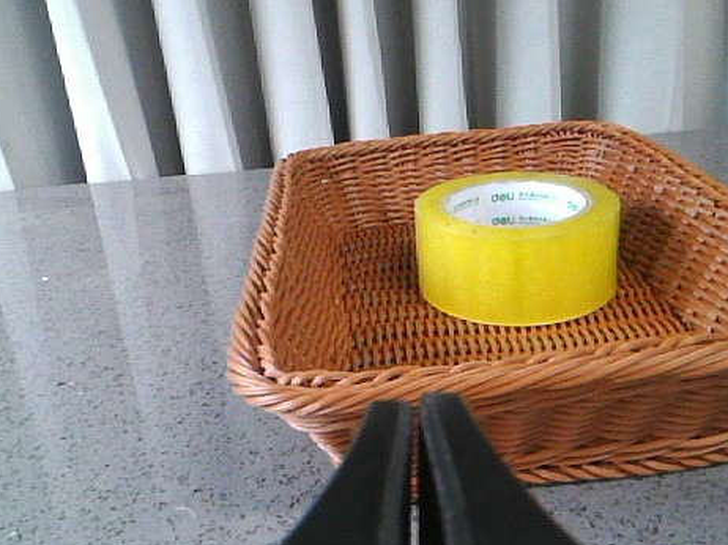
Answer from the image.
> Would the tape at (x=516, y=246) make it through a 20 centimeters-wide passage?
yes
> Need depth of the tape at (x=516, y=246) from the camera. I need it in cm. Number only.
37.0
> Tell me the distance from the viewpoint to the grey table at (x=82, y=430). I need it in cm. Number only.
34.7
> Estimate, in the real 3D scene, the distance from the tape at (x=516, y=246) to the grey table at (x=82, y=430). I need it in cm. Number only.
21.4
